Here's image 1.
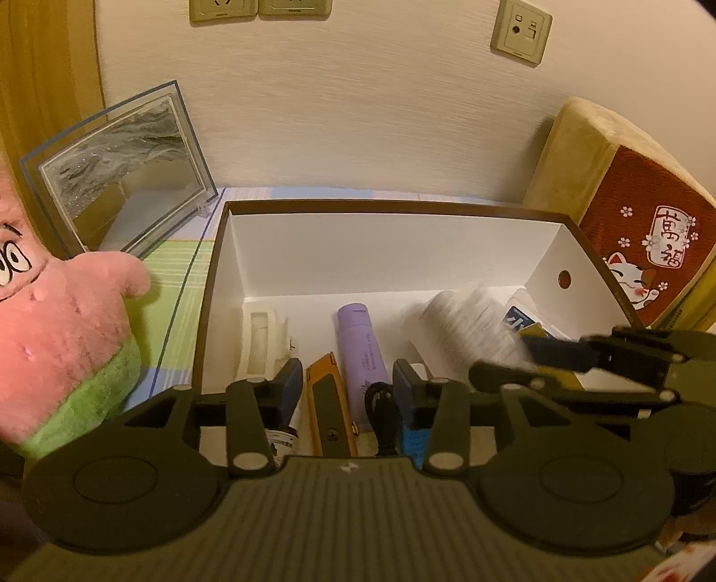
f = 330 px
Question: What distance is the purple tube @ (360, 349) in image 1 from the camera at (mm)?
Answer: 281

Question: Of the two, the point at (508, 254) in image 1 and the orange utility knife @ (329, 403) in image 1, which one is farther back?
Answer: point at (508, 254) in image 1

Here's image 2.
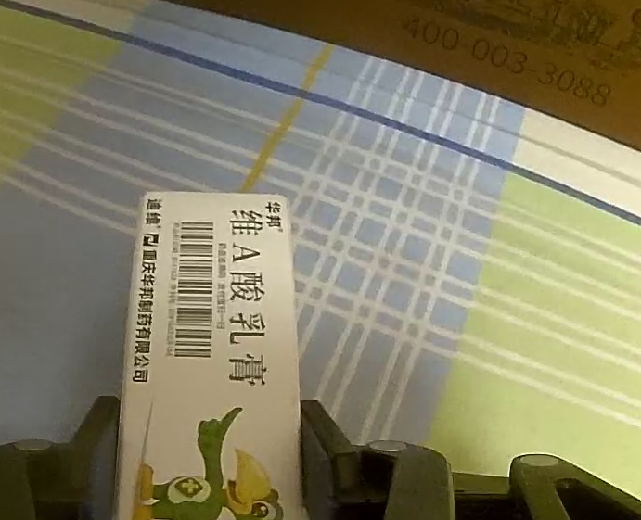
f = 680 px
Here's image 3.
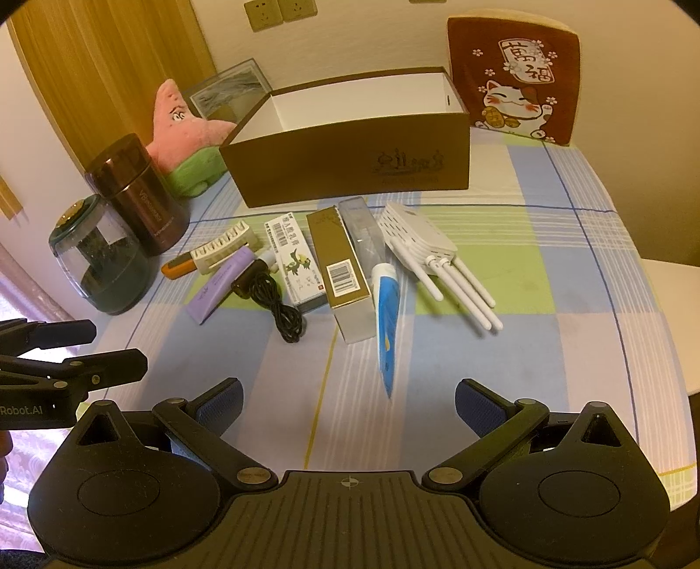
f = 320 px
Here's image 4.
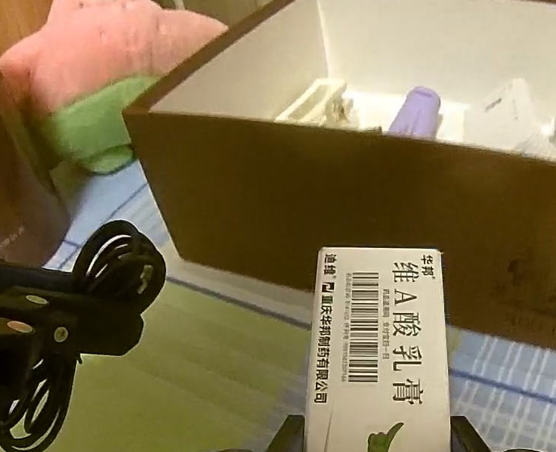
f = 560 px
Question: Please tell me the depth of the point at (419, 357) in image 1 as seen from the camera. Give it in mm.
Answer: 299

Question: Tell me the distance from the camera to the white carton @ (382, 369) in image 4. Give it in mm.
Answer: 135

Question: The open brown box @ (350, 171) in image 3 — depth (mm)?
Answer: 423

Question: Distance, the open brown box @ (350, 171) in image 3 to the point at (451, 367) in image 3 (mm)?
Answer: 292

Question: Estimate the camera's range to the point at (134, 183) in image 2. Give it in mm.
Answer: 209

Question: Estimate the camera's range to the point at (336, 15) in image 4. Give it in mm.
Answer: 479

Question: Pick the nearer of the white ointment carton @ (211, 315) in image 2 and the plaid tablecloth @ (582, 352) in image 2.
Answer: white ointment carton

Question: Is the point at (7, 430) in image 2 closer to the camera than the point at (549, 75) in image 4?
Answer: Yes

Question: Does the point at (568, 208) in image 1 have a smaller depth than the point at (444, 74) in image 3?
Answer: Yes

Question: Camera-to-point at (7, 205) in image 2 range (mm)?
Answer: 199

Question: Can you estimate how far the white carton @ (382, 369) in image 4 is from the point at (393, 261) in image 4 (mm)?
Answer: 34

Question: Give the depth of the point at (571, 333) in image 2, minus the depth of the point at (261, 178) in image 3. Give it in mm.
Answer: -245

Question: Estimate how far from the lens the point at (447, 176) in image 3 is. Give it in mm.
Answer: 408

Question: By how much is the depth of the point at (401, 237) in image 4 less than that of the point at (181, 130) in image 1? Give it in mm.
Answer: 79

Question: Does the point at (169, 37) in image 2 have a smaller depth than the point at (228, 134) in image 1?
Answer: Yes

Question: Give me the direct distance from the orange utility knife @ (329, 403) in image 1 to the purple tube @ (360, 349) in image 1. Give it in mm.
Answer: 55

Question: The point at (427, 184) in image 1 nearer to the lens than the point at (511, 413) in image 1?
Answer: No

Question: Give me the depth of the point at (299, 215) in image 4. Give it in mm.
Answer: 297

